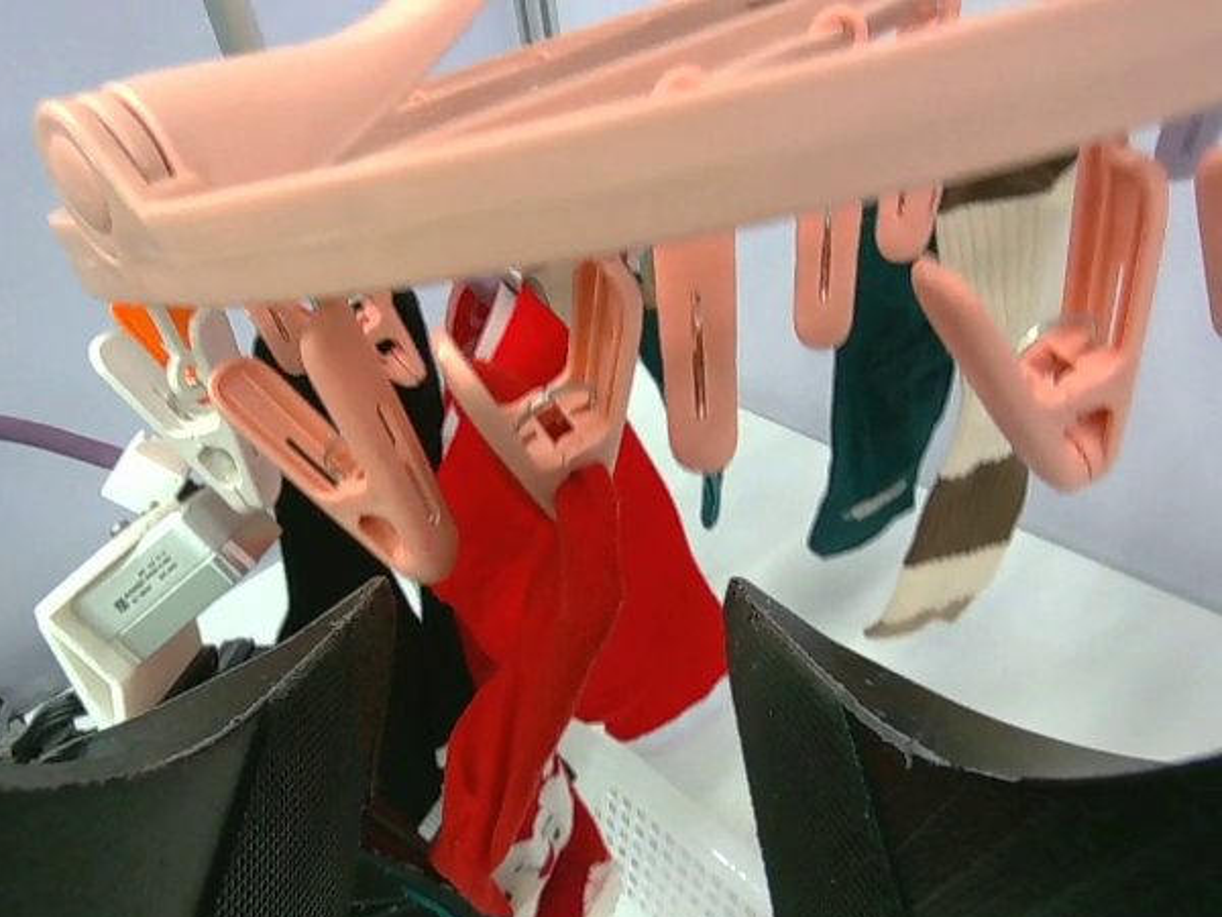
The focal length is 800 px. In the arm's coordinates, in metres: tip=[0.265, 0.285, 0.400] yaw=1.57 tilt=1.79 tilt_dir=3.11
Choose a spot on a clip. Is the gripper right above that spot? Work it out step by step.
Clip: pixel (567, 418)
Where the gripper would land: below the picture
Error right in the picture ~ 0.006 m
Error up in the picture ~ 0.023 m
Picture right, in the arm's axes = (cos(yaw), sin(yaw)) = (cos(1.57), sin(1.57)) = (0.001, 1.000)
Picture up, in the arm's axes = (-sin(yaw), cos(yaw)) = (-1.000, 0.001)
Move = error right * picture right + error up * picture up = 0.006 * (0.001, 1.000) + 0.023 * (-1.000, 0.001) = (-0.023, 0.006) m
New position = tip + move = (0.265, 0.285) + (-0.023, 0.006) = (0.242, 0.291) m
Distance to move = sqrt((-0.023)**2 + 0.006**2) = 0.024 m
Lined up (within 0.02 m)? 0.024 >= 0.02, so no
